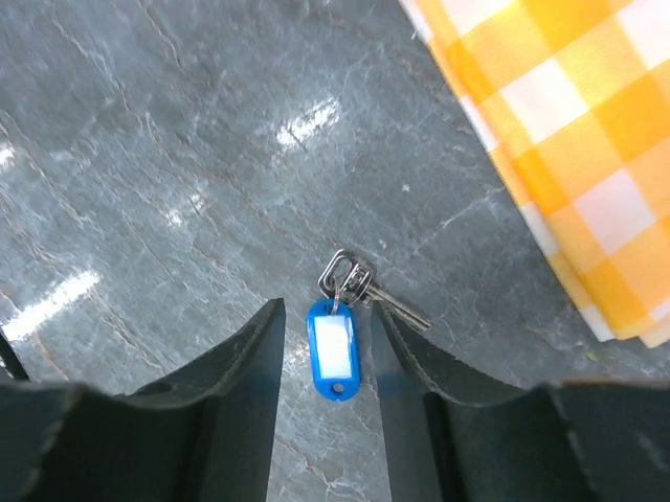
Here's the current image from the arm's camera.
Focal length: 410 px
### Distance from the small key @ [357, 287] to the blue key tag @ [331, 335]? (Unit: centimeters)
2.5 cm.

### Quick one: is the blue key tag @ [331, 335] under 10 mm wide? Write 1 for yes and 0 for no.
0

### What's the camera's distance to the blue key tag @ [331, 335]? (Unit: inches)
7.2 in.

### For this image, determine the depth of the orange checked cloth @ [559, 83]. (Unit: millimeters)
156 mm.

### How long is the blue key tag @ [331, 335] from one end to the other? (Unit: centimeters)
4.8 cm.

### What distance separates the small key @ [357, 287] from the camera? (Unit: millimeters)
184 mm.

